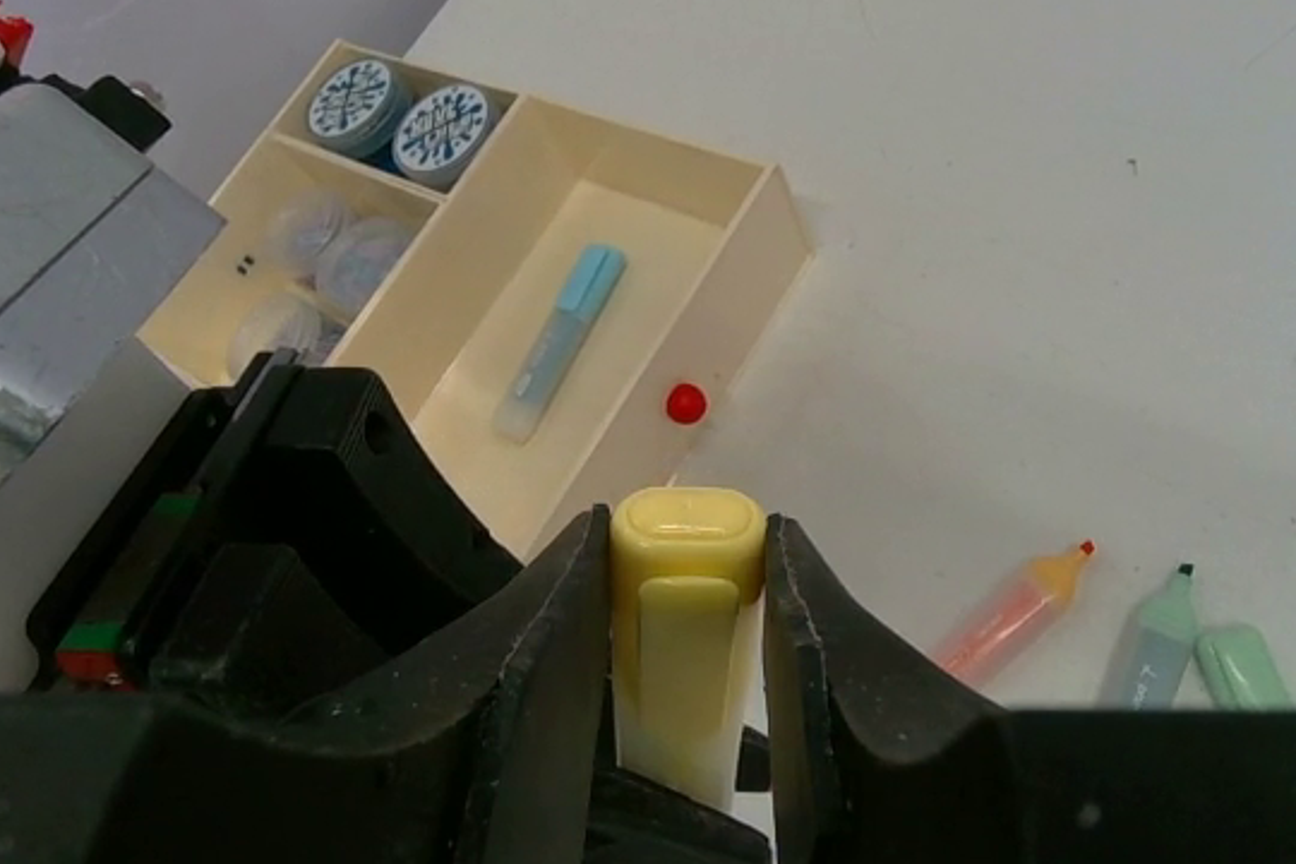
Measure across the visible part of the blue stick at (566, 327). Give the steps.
True span ≈ 11.4 cm
Opposite edges: (510, 434), (609, 247)
Apparent span = sqrt((609 - 510)^2 + (434 - 247)^2) = 212 px
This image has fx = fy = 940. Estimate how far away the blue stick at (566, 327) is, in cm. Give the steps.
Distance from the camera = focal length * true span / apparent span = 940 * 11.4 / 212 = 50.5 cm
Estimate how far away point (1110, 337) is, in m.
0.422
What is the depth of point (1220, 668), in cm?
34.4
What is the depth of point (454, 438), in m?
0.515
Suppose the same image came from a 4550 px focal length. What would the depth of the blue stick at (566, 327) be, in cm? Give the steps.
Distance from the camera = focal length * true span / apparent span = 4550 * 11.4 / 212 = 244.7 cm
